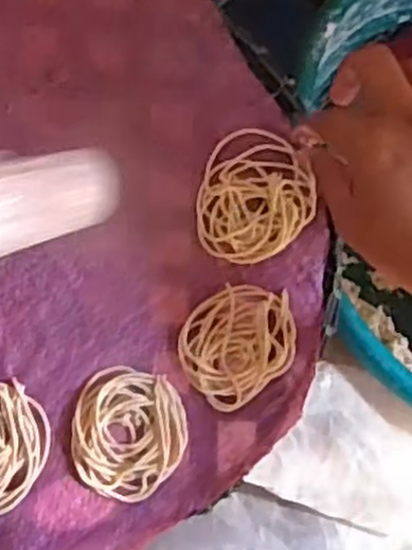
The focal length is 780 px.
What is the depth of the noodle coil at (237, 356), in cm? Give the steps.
Edge pixels: (233, 285), (233, 412)
True size ≈ 7.6 cm
Apparent size = 412 - 285 = 127 px
Distance = focal length * true size / apparent size = 780 * 7.6 / 127 = 46.7 cm
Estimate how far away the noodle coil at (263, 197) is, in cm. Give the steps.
Edge pixels: (254, 127), (254, 264)
True size ≈ 8.4 cm
Apparent size = 264 - 127 = 137 px
Distance = focal length * true size / apparent size = 780 * 8.4 / 137 = 47.8 cm
